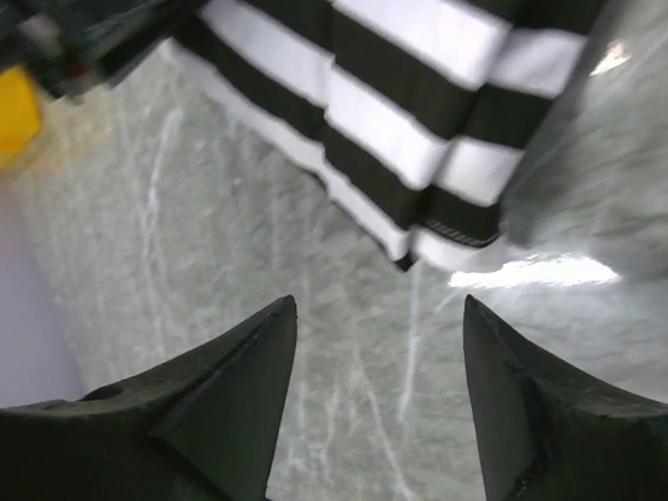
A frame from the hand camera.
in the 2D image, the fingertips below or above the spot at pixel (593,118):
Below.
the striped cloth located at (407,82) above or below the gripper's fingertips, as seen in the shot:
Above.
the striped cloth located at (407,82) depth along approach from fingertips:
6 centimeters.
